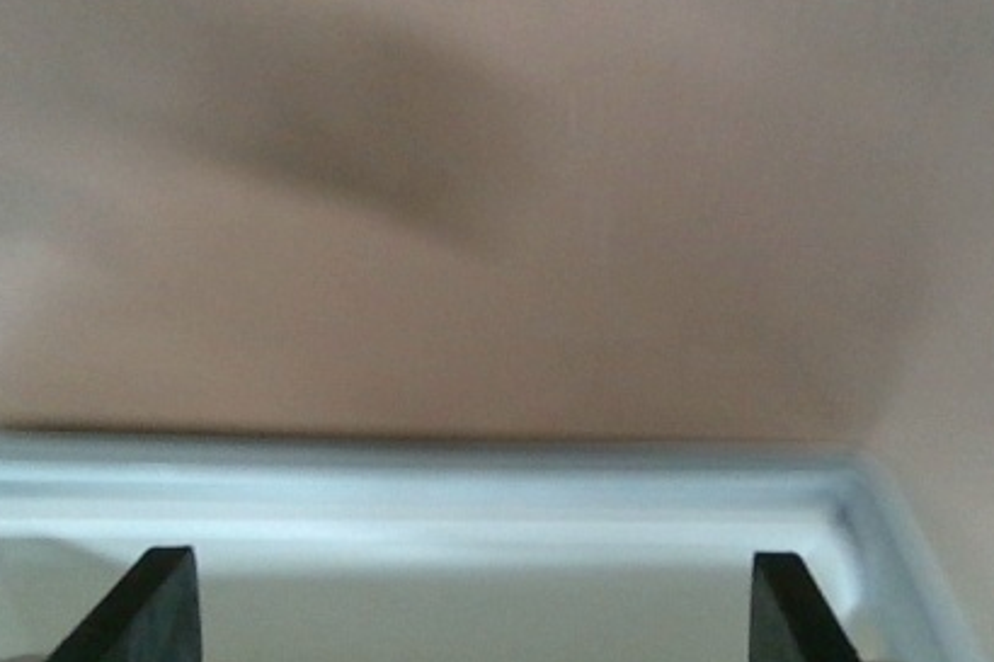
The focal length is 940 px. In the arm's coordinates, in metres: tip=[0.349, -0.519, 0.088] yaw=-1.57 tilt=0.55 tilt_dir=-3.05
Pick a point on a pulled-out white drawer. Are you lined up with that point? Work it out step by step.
Pulled-out white drawer: at (403, 474)
Where the gripper would land: (468, 259)
Error right in the picture ≈ -0.024 m
Error up in the picture ≈ -0.070 m
Picture right, in the arm's axes = (cos(yaw), sin(yaw)) = (cos(-1.57), sin(-1.57)) = (0.001, -1.000)
Picture up, in the arm's axes = (-sin(yaw), cos(yaw)) = (1.000, 0.001)
Move = error right * picture right + error up * picture up = -0.024 * (0.001, -1.000) + (-0.070) * (1.000, 0.001) = (-0.070, 0.024) m
Goal = tip + move = (0.349, -0.519) + (-0.070, 0.024) = (0.279, -0.495) m
Distance to move = sqrt((-0.070)^2 + 0.024^2) = 0.074 m
Lined up (within 0.02 m)? 0.074 >= 0.02, so no
